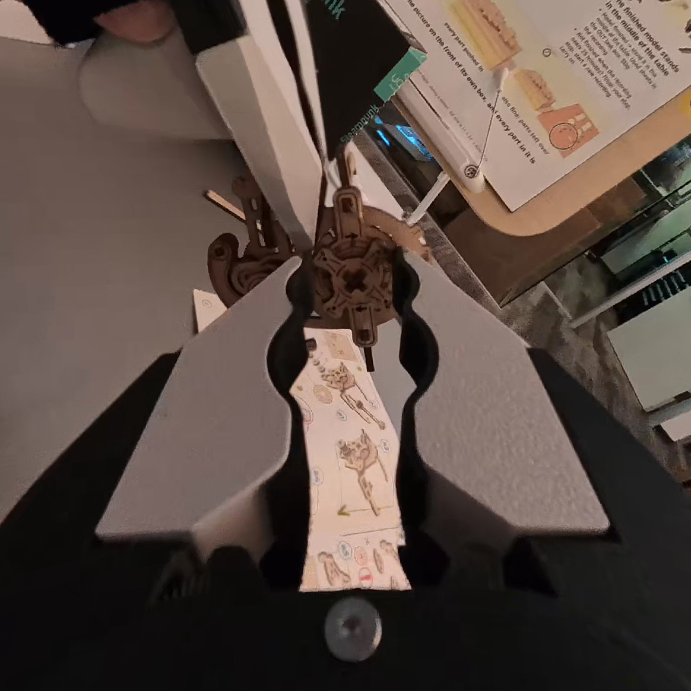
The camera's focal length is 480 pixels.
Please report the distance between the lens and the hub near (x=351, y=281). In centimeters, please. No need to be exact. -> 15 centimeters, roughly.
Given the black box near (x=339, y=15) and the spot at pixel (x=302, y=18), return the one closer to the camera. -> That's the spot at pixel (x=302, y=18).
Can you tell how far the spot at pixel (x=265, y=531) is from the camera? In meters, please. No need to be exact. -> 0.08 meters from the camera.
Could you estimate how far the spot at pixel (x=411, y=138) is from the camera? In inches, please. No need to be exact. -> It's 121 inches away.
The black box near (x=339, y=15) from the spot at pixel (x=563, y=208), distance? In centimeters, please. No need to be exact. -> Around 23 centimeters.
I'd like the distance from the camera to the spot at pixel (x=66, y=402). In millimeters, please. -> 223 millimeters.
